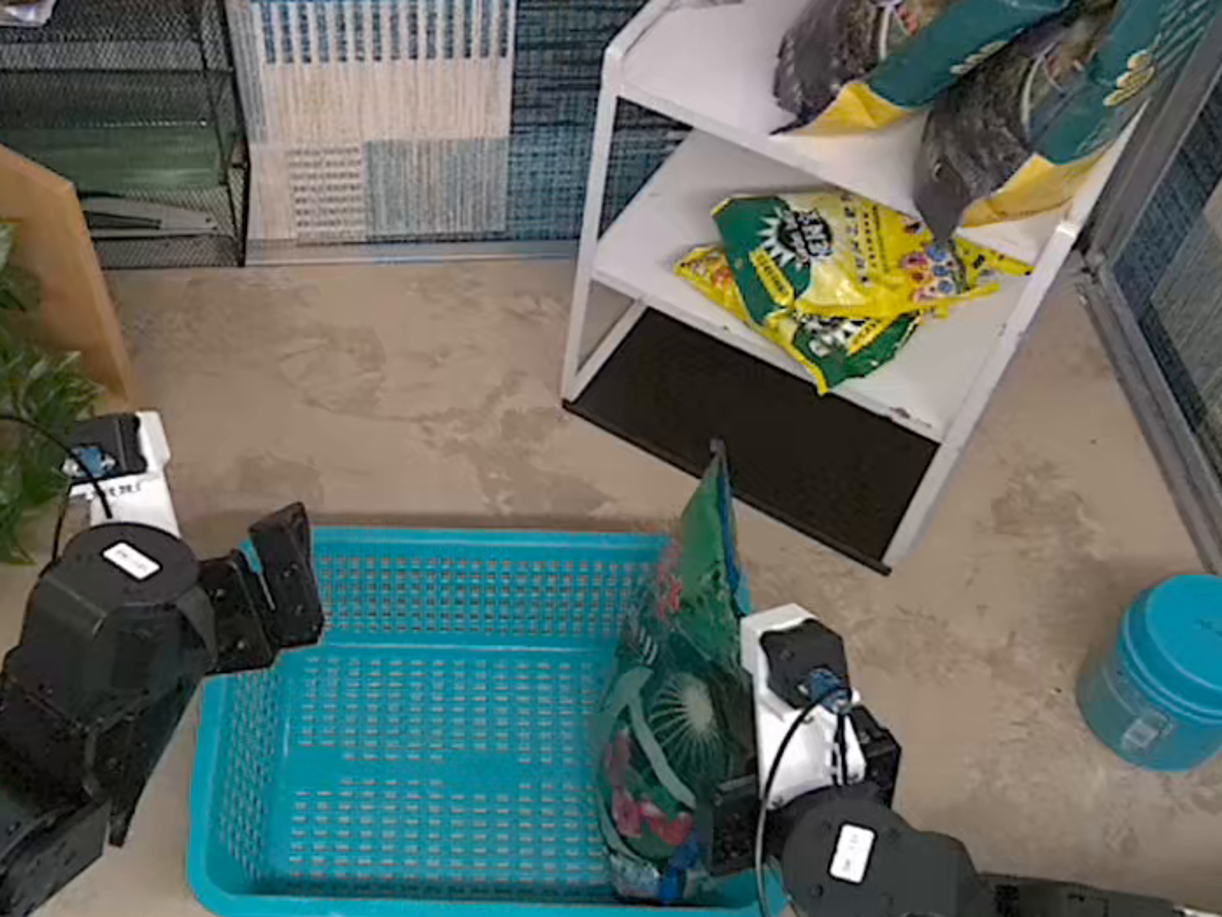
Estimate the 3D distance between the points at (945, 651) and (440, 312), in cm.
49.7
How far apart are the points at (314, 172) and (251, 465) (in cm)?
28.9
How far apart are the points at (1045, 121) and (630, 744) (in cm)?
41.5
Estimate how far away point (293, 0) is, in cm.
107.0
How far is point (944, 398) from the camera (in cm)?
91.3
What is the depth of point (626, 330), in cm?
114.9
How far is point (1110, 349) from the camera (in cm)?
116.6
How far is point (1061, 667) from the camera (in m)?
0.95
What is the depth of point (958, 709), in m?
0.94
